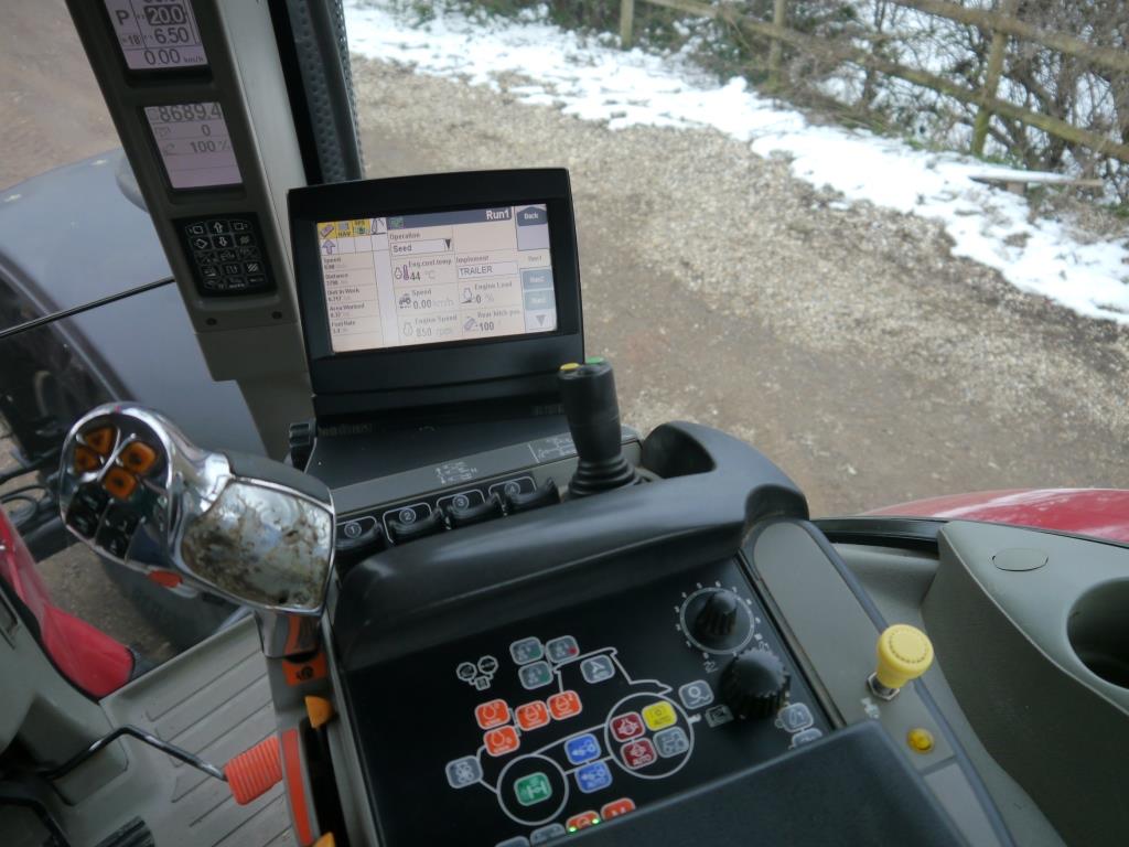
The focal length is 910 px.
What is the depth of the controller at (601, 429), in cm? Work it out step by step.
Opposite edges: (586, 362), (603, 492)
Actual size ≈ 8.5 cm
Size in pixels = sqrt((603 - 586)^2 + (492 - 362)^2) = 131 px
Depth = focal length * actual size / size in pixels = 910 * 8.5 / 131 = 59.0 cm
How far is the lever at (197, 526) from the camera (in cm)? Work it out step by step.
Opposite edges: (61, 455), (333, 567)
Actual size ≈ 15.7 cm
Size in pixels = sqrt((333 - 61)^2 + (567 - 455)^2) = 294 px
Depth = focal length * actual size / size in pixels = 910 * 15.7 / 294 = 48.6 cm
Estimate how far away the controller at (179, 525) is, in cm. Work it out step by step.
Opposite edges: (61, 458), (332, 569)
Actual size ≈ 15.7 cm
Size in pixels = sqrt((332 - 61)^2 + (569 - 458)^2) = 293 px
Depth = focal length * actual size / size in pixels = 910 * 15.7 / 293 = 48.8 cm
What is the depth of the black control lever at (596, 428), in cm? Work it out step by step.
Opposite edges: (586, 362), (602, 492)
Actual size ≈ 8.5 cm
Size in pixels = sqrt((602 - 586)^2 + (492 - 362)^2) = 131 px
Depth = focal length * actual size / size in pixels = 910 * 8.5 / 131 = 59.0 cm
